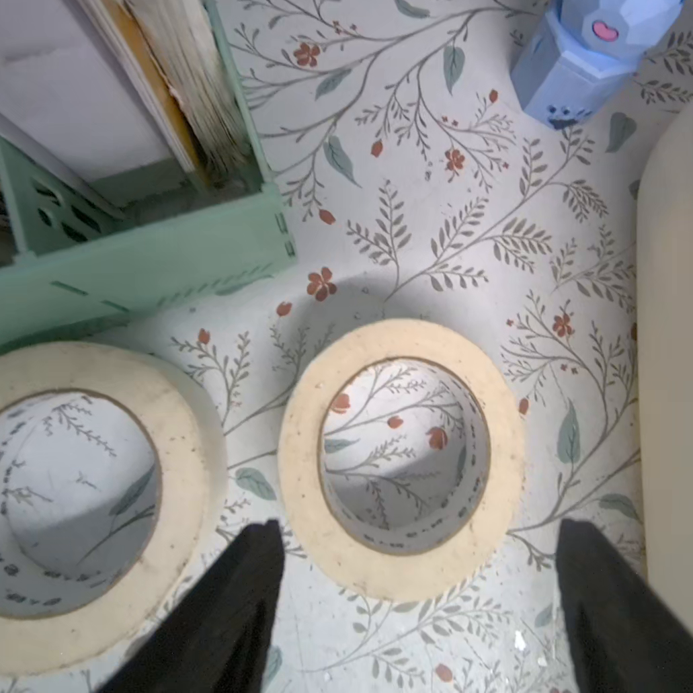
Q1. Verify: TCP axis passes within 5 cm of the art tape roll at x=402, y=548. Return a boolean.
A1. false

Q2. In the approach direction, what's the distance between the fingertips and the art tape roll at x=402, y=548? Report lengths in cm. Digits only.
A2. 6.9

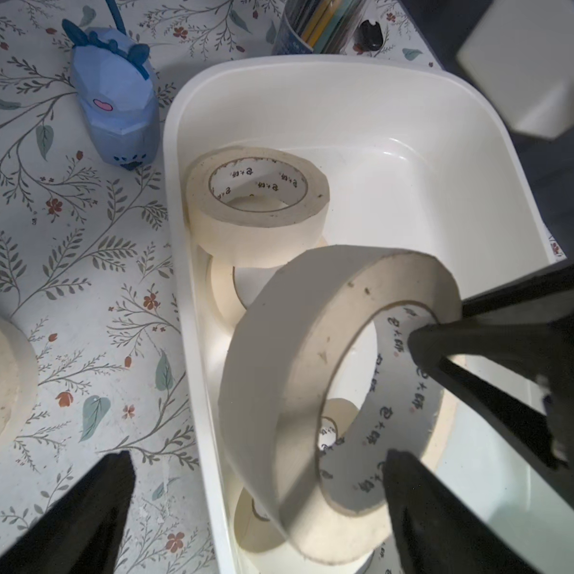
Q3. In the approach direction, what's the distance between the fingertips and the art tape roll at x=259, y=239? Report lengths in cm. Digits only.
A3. 15.7

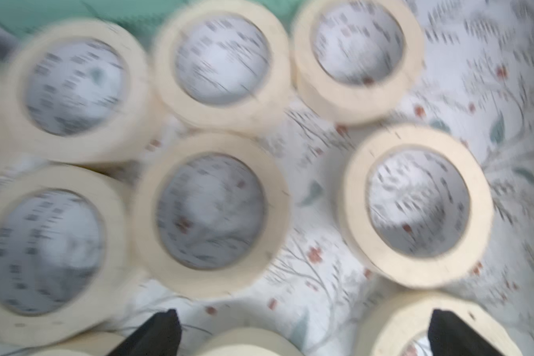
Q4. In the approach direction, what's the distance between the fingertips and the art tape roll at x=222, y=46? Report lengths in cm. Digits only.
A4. 22.5

